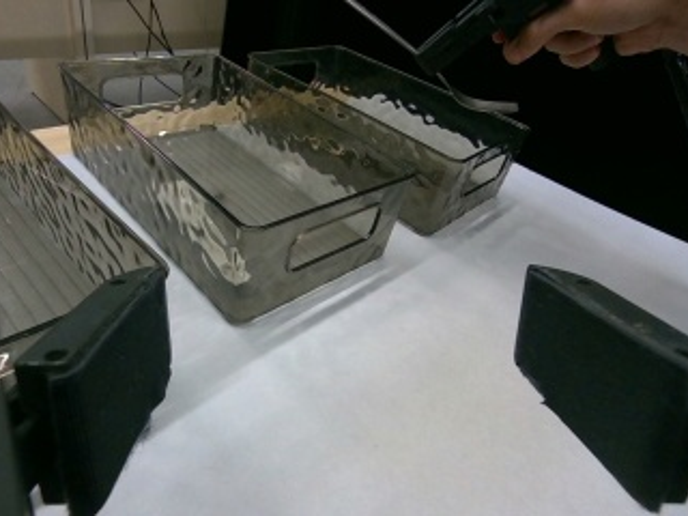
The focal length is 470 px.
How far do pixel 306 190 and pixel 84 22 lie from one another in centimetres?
152.6

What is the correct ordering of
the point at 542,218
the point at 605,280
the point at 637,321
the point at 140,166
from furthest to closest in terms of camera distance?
the point at 542,218 > the point at 605,280 > the point at 140,166 > the point at 637,321

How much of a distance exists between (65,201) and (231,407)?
0.153m

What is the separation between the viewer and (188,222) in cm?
28.1

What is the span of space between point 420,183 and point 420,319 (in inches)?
5.03

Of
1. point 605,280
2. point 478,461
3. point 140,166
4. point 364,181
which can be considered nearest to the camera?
point 478,461

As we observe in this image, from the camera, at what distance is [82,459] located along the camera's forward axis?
0.063 meters

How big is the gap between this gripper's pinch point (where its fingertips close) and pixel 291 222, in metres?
0.149

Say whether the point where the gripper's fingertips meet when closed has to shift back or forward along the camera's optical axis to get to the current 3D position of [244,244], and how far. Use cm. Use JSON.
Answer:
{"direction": "forward", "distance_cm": 13.2}

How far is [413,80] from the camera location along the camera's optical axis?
53.5 centimetres

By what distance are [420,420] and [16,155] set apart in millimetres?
310

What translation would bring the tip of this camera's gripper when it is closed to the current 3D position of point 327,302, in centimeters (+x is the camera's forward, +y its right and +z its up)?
(21.0, -1.2, -2.3)

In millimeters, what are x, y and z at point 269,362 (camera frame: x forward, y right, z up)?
(271, -44, -61)

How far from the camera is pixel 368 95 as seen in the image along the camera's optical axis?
57.9 centimetres

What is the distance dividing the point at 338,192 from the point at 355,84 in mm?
246

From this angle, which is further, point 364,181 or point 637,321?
point 364,181

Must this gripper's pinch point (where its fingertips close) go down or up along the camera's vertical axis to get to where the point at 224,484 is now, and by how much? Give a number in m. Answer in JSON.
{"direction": "down", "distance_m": 0.097}

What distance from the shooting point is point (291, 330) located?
296mm

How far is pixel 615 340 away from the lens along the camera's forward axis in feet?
0.252

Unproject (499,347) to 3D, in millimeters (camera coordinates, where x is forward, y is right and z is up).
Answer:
(330, 106, -61)

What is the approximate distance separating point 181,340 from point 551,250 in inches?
13.61

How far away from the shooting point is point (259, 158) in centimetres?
45.7

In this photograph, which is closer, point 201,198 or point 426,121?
point 201,198

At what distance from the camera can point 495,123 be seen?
0.496 m

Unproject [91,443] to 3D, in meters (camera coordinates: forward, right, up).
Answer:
(0.064, -0.036, -0.027)

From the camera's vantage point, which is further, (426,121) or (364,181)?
(426,121)

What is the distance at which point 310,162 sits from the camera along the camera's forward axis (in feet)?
1.348
